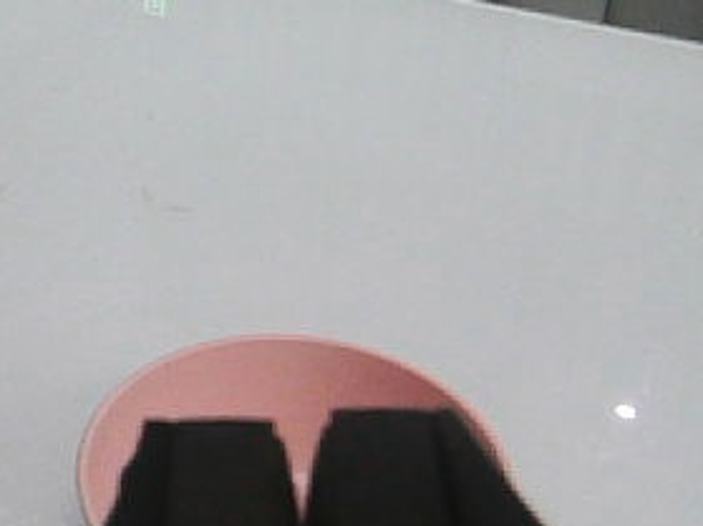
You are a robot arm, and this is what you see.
The straight-line distance between the surface at x=661, y=169 and the surface at x=560, y=446 is 0.271 m.
Straight-line distance, the surface at x=467, y=132 to the surface at x=658, y=363: 0.228 m.
Depth-wise, of the surface at x=658, y=363 and the surface at x=175, y=162, the nearer is the surface at x=658, y=363.
Between the surface at x=560, y=446 and the surface at x=661, y=169, the one that comes first in depth is the surface at x=560, y=446.
From the viewpoint of this photo, the surface at x=467, y=132 is 0.745 m away.
Along the camera's viewing axis, the surface at x=86, y=152 is 0.669 m out.
